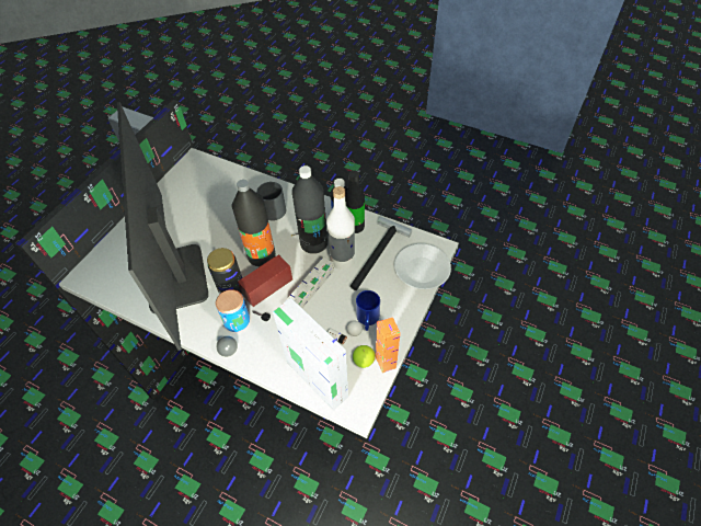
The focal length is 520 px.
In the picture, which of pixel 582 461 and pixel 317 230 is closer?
pixel 317 230

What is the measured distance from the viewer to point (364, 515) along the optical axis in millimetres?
2002

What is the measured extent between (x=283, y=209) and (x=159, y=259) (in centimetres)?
45.5

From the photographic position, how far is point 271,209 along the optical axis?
1.66 metres

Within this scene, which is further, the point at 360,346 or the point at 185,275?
the point at 185,275

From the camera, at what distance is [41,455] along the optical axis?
2162mm

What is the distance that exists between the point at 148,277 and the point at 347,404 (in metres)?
0.57

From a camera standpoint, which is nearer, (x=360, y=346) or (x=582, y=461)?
(x=360, y=346)

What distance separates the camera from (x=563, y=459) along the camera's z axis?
82.94 inches

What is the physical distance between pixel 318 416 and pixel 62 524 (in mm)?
1047

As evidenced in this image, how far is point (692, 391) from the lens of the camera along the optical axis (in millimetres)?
2260

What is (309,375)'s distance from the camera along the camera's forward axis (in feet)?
4.22

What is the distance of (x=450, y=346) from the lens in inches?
94.90

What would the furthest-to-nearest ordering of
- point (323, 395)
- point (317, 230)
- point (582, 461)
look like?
point (582, 461) > point (317, 230) > point (323, 395)

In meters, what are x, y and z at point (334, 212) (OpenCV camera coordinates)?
(-0.043, -0.137, 1.406)

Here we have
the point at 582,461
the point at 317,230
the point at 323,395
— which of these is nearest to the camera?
the point at 323,395

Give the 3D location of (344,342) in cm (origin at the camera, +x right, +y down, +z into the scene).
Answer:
(-1.6, 21.6, 142.8)

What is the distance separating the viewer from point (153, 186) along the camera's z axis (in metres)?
1.57

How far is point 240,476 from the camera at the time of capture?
6.878ft

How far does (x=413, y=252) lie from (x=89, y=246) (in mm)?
1002

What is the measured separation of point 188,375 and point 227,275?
1109 millimetres

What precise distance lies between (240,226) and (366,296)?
1.309 ft

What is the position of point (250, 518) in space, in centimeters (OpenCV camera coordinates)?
(-38.3, 97.7, 200.4)
